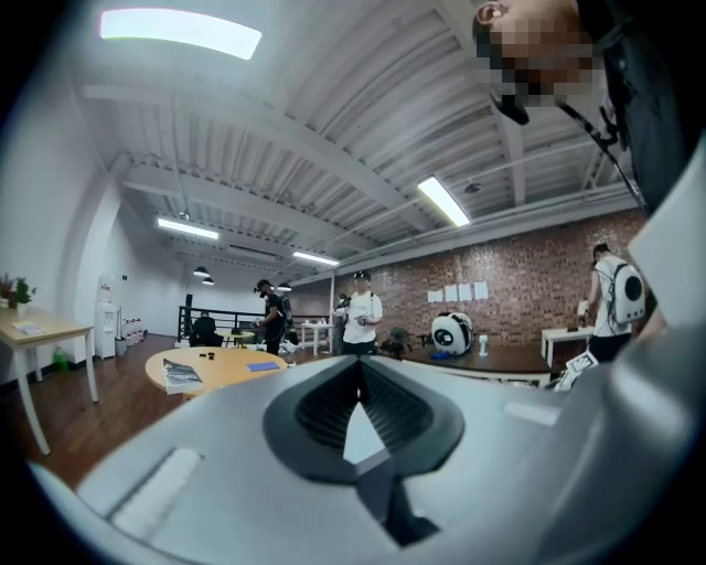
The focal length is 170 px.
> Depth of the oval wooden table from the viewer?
approximately 0.80 m
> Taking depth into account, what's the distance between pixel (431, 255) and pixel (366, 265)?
approximately 1.73 m
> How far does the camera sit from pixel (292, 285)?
approximately 5.28 m
